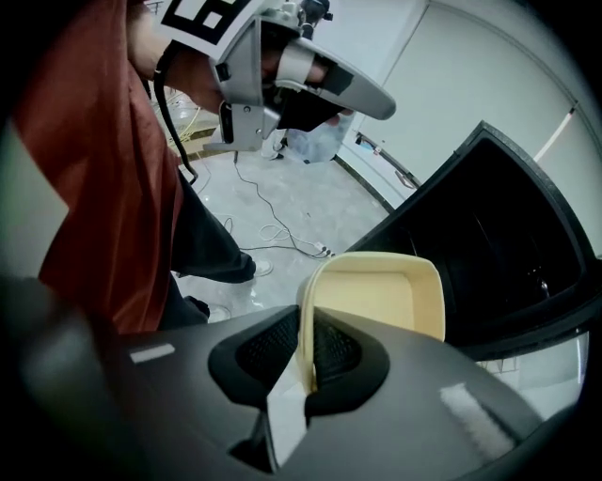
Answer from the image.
Calculate the distance from the pale yellow rectangular container at 381,296 to pixel 249,234. Report lengths in millimeters. No need to be exact. Reply in plain English.
Close to 943 mm.
Camera distance of pixel 324,195? Report lengths in millimeters. No need to be exact. Reply in plain English.
I'd estimate 1385 mm.
In this picture, how far from the camera is the pale yellow rectangular container at 381,296? Report lengths in millimeters. No need to be exact. Reply in plain English.
Roughly 146 mm.
What's the camera's distance to pixel 283,302? Report lengths in millimeters. No need to be exact. Reply in plain English.
About 809 mm.
